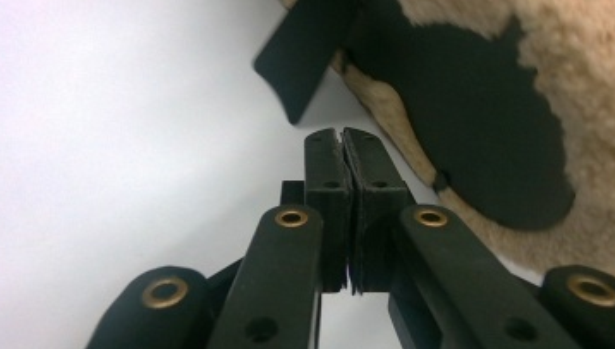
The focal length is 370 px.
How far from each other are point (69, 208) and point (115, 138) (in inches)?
1.56

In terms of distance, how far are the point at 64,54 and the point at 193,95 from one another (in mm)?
72

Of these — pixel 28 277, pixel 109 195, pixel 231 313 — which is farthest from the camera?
pixel 109 195

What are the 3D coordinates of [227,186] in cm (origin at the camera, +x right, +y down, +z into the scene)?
(-3.8, 0.6, 17.8)

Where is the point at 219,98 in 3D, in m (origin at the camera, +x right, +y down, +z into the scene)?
(-0.048, -0.041, 0.206)

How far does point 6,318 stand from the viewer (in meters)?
0.132

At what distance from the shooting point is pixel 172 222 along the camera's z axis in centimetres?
16.3

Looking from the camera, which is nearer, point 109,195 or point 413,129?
point 109,195

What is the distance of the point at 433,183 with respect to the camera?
0.645 ft

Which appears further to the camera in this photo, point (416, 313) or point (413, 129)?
point (413, 129)

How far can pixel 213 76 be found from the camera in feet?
0.701

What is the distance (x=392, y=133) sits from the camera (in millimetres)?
203

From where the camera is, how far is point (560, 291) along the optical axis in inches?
2.34

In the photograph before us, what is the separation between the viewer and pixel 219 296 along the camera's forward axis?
70 millimetres

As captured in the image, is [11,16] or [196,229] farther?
[11,16]

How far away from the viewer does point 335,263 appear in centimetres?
9.1

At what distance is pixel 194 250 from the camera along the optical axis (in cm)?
15.8

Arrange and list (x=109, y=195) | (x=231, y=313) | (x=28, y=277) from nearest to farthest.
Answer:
(x=231, y=313)
(x=28, y=277)
(x=109, y=195)

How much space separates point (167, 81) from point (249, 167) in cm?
7.0

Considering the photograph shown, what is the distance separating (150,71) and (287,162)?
93 mm

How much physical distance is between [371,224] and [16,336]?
131 mm

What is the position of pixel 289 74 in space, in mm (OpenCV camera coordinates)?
(-10, -56, 210)

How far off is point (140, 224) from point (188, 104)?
0.072 metres
